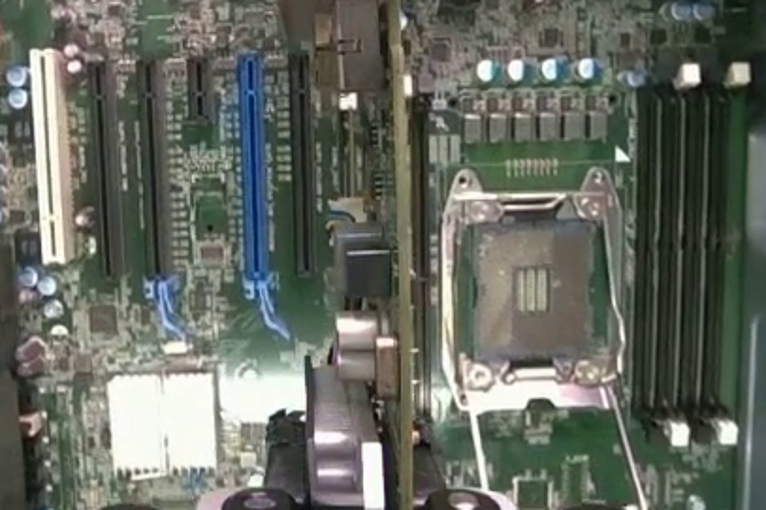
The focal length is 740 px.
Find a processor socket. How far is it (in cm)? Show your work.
Position in the image: (533, 292)
Opposite edges: (530, 193), (533, 400)
Size in pixels = √((533 - 530)² + (400 - 193)²) = 207 px
Real size ≈ 8.6 cm
Distance from the camera = focal length · real size / size in pixels = 740 · 8.6 / 207 = 30.7 cm
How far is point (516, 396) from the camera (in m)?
0.31
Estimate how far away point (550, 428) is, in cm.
31.8
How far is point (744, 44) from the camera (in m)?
0.30
